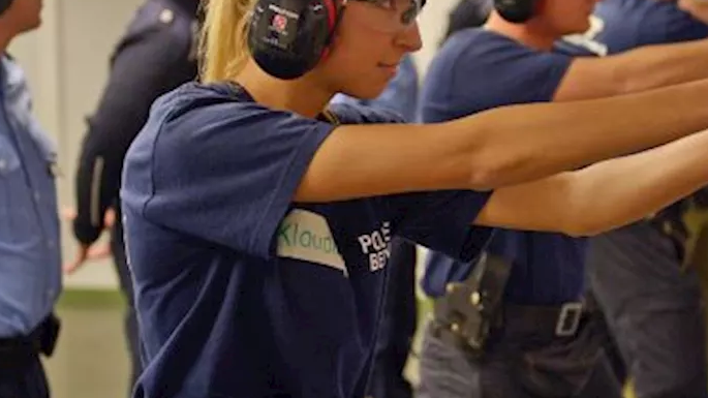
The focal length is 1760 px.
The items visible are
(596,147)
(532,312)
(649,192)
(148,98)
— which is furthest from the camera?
(148,98)

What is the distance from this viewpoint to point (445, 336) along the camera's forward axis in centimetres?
390

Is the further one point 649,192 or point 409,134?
point 649,192

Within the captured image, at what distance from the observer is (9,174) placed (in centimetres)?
392

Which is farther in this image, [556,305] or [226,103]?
[556,305]

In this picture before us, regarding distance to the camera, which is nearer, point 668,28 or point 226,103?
point 226,103

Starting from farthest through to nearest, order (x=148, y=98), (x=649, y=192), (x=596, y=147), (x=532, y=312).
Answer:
(x=148, y=98) > (x=532, y=312) > (x=649, y=192) > (x=596, y=147)

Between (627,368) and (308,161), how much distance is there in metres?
3.55

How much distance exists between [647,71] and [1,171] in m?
1.44

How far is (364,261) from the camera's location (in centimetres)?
256

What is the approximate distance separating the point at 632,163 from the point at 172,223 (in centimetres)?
84

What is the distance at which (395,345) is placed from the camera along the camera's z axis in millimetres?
6464

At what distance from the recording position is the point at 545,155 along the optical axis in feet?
7.70

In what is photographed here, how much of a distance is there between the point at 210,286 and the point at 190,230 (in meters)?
0.10

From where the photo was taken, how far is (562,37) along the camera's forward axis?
446 centimetres

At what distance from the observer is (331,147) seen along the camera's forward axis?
92.2 inches

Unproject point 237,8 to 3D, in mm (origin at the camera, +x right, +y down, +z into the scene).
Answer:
(-172, -279, 2583)

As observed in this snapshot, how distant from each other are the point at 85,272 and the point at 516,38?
6.27m

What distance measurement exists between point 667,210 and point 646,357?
49 cm

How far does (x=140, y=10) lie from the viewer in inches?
210

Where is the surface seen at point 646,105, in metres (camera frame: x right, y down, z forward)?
(0.39, -0.12, 2.33)

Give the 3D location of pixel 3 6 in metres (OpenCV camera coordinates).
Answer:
(-0.78, -0.43, 3.91)

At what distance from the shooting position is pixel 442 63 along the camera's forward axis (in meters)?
3.98
